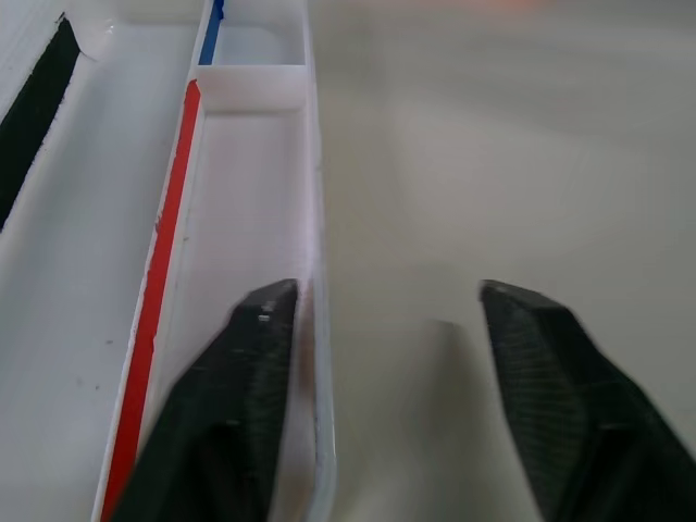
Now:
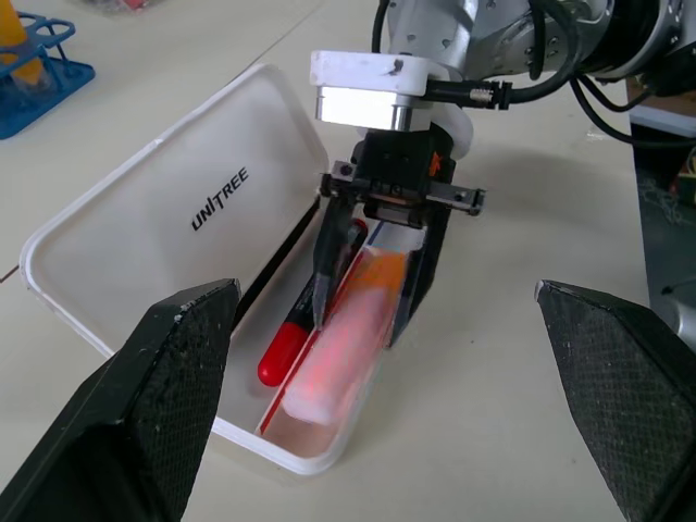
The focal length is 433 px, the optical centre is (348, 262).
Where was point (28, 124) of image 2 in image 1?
out of view
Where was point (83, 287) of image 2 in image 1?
out of view
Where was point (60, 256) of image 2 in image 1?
out of view
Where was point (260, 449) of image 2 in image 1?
out of view
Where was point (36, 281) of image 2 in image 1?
out of view
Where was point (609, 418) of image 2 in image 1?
on the gripper
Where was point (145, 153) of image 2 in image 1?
out of view
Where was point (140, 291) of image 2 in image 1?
out of view
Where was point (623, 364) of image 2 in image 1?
on the gripper
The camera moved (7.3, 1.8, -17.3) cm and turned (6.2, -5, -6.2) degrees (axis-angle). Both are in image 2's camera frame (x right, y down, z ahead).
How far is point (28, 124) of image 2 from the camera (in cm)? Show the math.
Match in image 1: out of view, so can't triangulate
Depth by eye ≈ 38.0 cm
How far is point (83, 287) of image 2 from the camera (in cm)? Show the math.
Match in image 1: out of view, so can't triangulate
Depth by eye ≈ 18.4 cm
